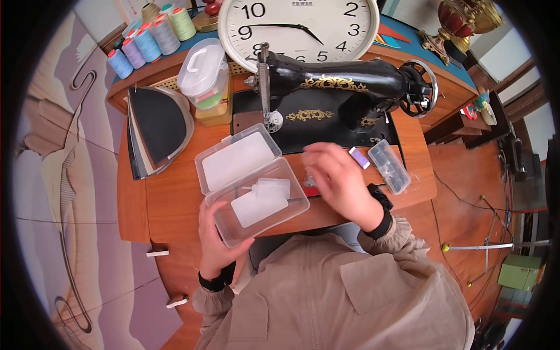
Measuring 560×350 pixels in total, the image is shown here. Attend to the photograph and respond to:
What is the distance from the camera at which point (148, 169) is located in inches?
11.52

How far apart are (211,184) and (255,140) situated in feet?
0.430

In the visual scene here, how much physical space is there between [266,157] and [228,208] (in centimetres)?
13.2

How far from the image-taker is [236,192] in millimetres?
367

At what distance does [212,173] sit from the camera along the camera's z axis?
344 millimetres

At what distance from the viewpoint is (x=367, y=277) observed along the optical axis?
197 millimetres

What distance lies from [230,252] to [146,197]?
0.879 feet

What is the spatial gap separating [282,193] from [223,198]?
0.125 meters

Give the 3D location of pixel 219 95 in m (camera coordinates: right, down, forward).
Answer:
(-0.144, -0.183, 0.338)

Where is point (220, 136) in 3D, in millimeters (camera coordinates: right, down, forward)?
(-150, -99, 380)

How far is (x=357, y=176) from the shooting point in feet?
0.802

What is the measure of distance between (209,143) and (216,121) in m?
0.054

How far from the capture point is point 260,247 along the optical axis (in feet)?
1.771

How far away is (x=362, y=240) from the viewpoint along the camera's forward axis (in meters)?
0.326

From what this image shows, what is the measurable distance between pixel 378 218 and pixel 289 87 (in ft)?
0.860

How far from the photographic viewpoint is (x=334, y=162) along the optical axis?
0.803 ft

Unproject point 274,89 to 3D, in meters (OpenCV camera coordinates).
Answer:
(-0.020, -0.148, 0.266)

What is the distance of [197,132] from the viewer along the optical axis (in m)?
0.382
